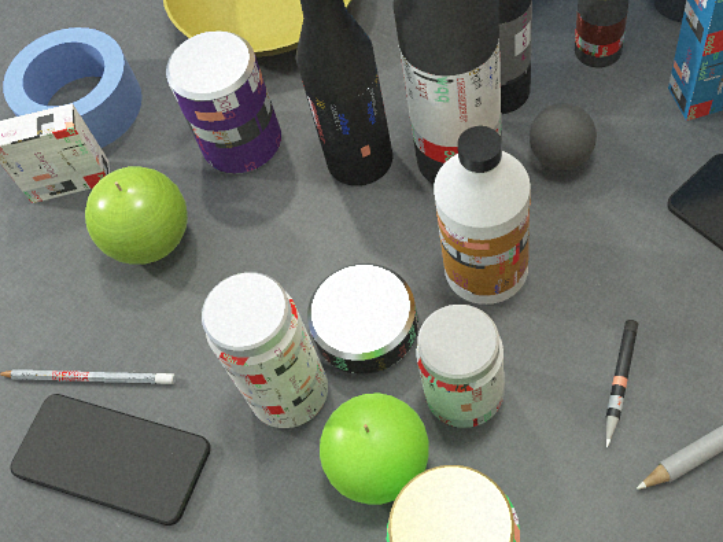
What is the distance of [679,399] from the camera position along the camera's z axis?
0.71 meters

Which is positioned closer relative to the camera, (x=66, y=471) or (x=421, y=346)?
(x=421, y=346)

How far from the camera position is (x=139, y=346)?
2.617 feet

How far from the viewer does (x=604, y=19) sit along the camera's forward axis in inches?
32.30

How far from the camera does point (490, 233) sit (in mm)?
677

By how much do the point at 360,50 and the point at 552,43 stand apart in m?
0.26

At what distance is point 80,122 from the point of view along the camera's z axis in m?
0.83

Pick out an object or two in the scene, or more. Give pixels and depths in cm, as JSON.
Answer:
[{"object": "marker", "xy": [696, 453], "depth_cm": 67.1}, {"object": "can", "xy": [225, 100], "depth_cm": 78.2}, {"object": "jar", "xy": [461, 365], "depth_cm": 64.3}]

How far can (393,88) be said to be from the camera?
2.936ft

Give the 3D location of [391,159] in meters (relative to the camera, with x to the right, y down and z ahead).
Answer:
(0.027, -0.099, 0.850)

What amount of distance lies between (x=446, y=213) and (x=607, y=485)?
23.0 centimetres

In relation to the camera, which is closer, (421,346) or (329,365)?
(421,346)

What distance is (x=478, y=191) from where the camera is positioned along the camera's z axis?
657 mm

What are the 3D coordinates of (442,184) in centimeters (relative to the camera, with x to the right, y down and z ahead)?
(5.8, -6.2, 68.0)

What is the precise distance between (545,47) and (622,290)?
26.6 centimetres

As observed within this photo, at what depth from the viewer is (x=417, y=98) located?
739mm

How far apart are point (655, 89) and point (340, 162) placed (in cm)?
29.4
